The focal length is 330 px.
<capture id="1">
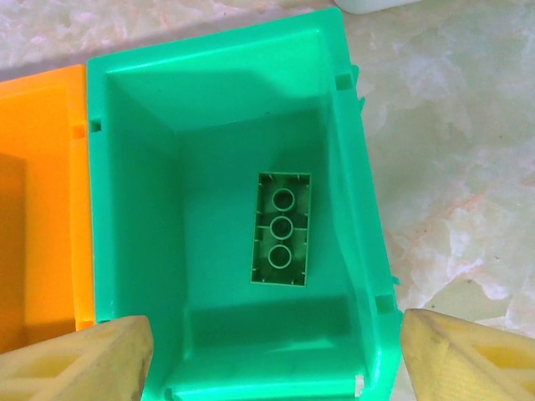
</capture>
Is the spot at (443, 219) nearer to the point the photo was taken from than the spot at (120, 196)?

nope

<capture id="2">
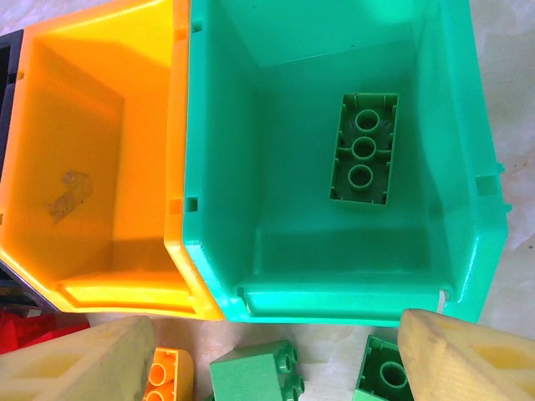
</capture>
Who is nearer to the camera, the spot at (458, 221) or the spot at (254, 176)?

the spot at (458, 221)

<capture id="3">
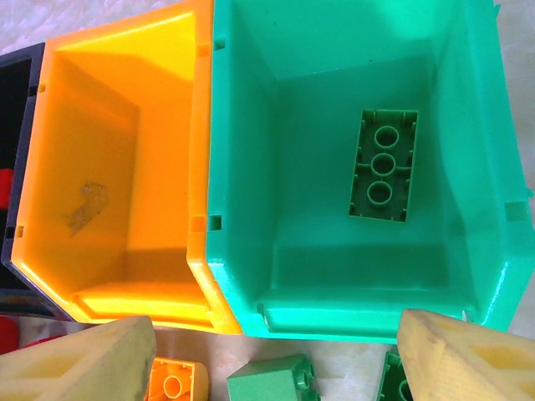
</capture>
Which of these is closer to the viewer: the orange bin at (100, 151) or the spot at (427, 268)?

the spot at (427, 268)

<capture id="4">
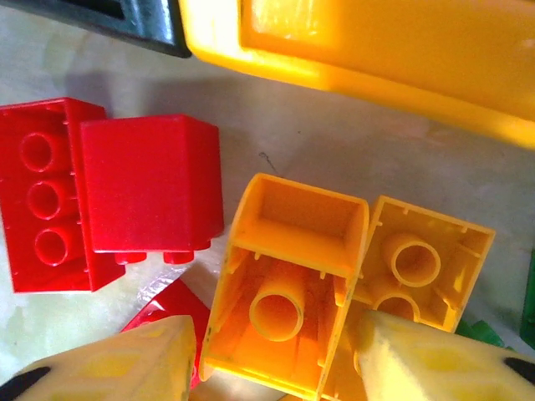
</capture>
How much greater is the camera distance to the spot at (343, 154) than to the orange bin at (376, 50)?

~4 centimeters

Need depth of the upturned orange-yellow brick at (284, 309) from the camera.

~9 centimeters

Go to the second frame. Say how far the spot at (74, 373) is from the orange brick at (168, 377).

~16 centimeters

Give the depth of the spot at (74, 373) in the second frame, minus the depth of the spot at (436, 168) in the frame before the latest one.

-12 centimeters

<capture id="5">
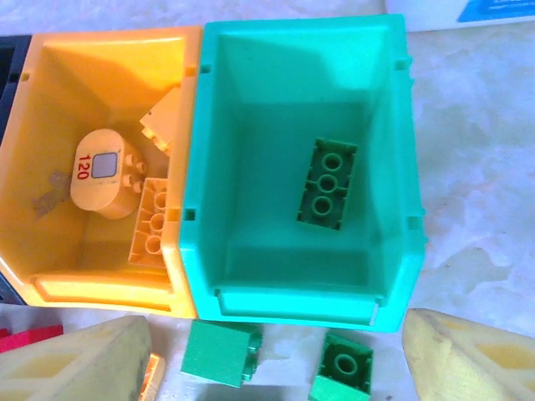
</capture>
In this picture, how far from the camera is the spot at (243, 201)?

~25 centimeters

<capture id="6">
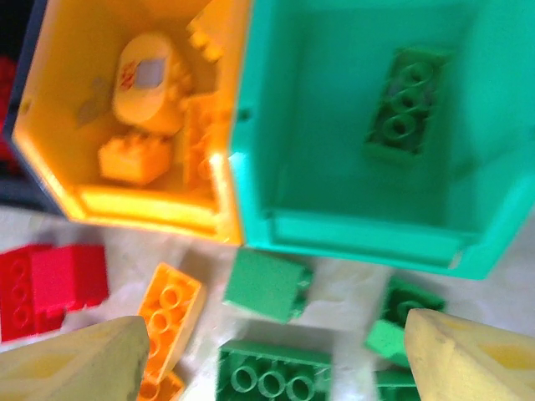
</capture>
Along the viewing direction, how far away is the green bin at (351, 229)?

~16 centimeters

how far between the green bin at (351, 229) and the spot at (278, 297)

~5 centimeters

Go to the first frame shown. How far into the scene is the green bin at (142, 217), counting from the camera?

~17 centimeters

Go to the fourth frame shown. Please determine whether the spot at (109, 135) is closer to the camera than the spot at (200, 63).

yep

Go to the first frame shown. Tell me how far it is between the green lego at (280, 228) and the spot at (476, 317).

~12 centimeters

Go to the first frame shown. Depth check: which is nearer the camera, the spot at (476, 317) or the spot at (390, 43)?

the spot at (476, 317)

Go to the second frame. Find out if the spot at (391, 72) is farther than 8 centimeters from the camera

yep

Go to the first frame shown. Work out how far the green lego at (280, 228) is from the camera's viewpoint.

~19 centimeters

